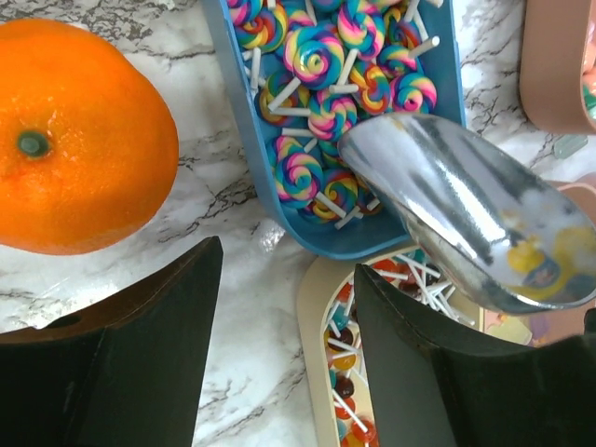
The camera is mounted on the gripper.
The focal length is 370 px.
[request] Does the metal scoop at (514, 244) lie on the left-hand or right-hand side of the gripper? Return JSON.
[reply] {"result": "right"}
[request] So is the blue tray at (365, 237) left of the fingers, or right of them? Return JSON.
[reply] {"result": "right"}
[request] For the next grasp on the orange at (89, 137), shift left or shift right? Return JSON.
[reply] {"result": "left"}
